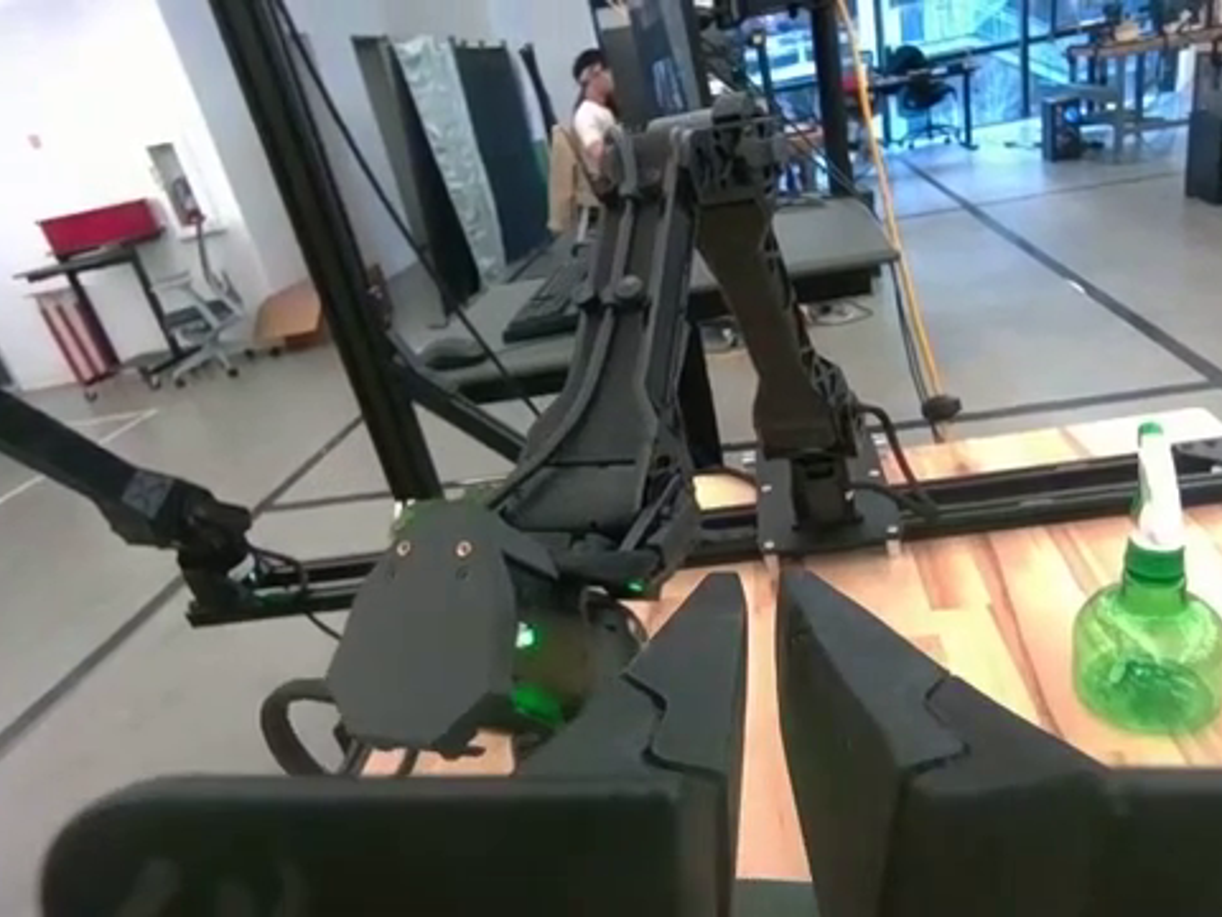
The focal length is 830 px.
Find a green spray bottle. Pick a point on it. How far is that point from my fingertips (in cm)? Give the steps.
Where the fingertips would meet: at (762, 605), depth ~ 10.9 cm
Green spray bottle: at (1151, 635), depth ~ 48.8 cm
Forward = object depth - fingertip depth = 48.8 - 10.9 = 37.9 cm
Right of the fingertips ~ 26.9 cm
Down from the fingertips ~ 8.3 cm
Total distance = sqrt(forward**2 + right**2 + down**2) = sqrt(37.9**2 + 26.9**2 + 8.3**2) = 47.2 cm
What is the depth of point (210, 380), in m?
5.179
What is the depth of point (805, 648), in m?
0.088
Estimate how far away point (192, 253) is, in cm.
540.1
